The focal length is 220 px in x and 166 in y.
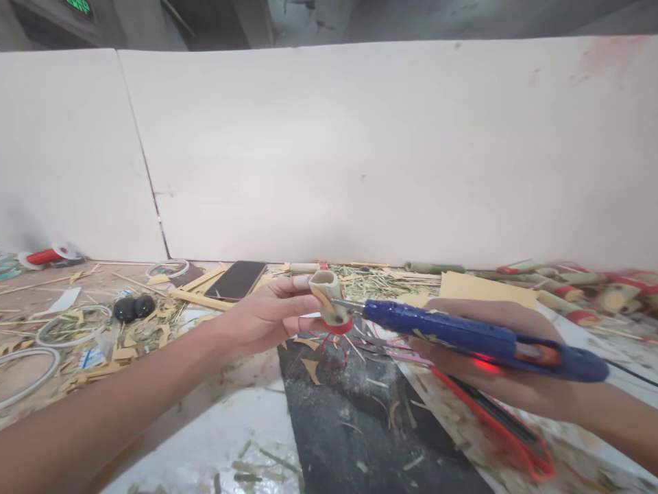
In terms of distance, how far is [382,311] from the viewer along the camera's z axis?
5.82 inches

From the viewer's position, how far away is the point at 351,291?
0.419 metres

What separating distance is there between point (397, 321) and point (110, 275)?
1.817 ft

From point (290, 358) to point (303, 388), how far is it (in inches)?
1.64

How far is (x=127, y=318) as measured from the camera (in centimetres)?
27.6

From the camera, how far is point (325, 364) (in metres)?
0.270

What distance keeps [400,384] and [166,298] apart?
0.377 metres

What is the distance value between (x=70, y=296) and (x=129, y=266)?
126 mm

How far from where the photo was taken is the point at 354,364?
10.89 inches

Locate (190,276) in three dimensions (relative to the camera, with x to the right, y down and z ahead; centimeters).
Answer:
(-29.0, 8.3, 40.4)

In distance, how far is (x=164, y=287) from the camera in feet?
1.193

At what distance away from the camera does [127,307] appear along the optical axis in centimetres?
28.2

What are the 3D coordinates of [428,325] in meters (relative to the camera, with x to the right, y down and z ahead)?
(0.055, 0.060, 0.140)

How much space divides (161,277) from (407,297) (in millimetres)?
480

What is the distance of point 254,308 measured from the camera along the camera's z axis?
18.0 centimetres

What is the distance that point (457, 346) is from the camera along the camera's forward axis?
0.139 metres

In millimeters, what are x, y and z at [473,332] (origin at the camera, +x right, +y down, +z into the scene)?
(75, 61, 136)
